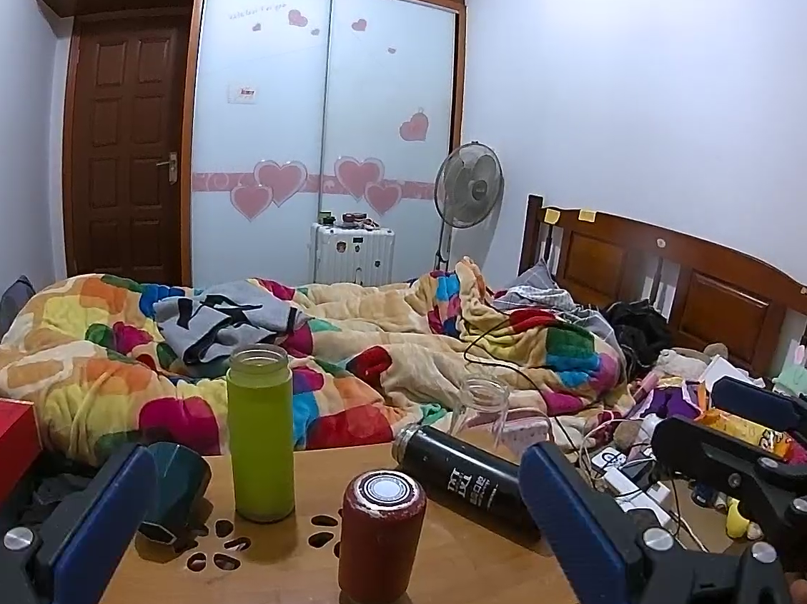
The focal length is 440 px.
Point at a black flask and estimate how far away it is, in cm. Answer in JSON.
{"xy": [464, 488], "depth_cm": 45.0}
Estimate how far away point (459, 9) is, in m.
2.19
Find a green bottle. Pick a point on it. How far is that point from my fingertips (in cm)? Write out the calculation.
Where the fingertips would meet: pixel (338, 436), depth ≈ 13.1 cm
Green bottle: pixel (259, 433), depth ≈ 39.9 cm
Ahead = object depth − fingertip depth = 39.9 − 13.1 = 26.8 cm
Right of the fingertips ≈ -7.4 cm
Down from the fingertips ≈ 7.0 cm
Total distance = √(ahead² + right² + down²) = √(26.8² + (-7.4)² + 7.0²) = 28.7 cm
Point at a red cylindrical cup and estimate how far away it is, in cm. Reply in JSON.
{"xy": [381, 546], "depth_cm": 28.9}
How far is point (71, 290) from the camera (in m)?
1.08
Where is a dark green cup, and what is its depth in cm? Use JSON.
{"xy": [174, 488], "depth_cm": 38.5}
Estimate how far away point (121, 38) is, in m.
2.27
